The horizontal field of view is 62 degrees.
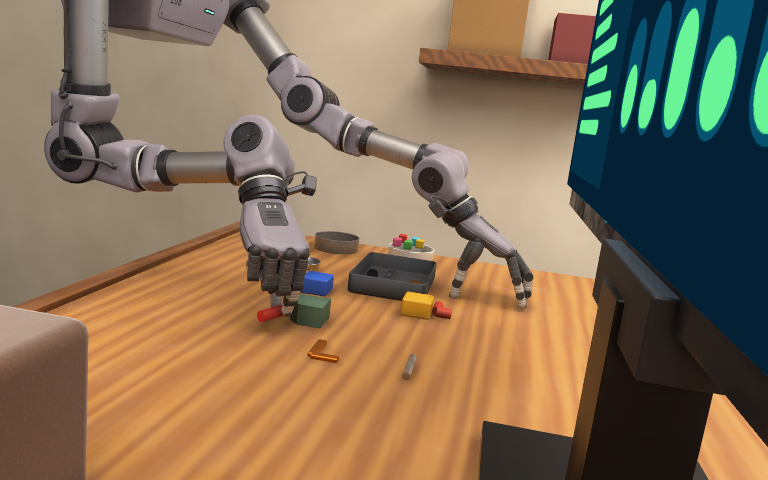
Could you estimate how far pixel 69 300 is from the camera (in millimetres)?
858

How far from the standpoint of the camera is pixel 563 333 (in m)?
0.97

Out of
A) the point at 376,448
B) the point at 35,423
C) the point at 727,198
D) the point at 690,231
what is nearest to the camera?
the point at 727,198

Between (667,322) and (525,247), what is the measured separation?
5.391 feet

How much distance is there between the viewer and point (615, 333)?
0.41 metres

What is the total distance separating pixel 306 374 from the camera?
0.72 metres

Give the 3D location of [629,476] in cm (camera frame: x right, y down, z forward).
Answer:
(16.6, 16.0, 42.9)

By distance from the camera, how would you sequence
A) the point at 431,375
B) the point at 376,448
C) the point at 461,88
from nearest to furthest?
the point at 376,448 → the point at 431,375 → the point at 461,88

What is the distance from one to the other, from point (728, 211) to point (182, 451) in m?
0.46

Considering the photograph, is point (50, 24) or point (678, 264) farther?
point (50, 24)

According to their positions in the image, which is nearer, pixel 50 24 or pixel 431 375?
pixel 431 375

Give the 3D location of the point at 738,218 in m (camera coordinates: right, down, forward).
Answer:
(0.144, -0.009, 0.257)

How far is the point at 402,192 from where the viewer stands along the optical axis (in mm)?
2005

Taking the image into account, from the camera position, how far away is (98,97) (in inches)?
37.16

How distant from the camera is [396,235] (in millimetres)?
2033

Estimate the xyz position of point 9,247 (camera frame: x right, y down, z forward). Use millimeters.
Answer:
(-1357, 27, 2300)

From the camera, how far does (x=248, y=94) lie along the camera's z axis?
2.04 meters

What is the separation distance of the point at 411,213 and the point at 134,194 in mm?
957

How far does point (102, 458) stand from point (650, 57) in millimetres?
529

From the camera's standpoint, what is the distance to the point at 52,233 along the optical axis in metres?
2.26

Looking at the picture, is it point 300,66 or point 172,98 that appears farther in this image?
point 172,98

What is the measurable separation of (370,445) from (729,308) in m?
0.40

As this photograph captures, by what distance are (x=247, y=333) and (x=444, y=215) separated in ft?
1.27
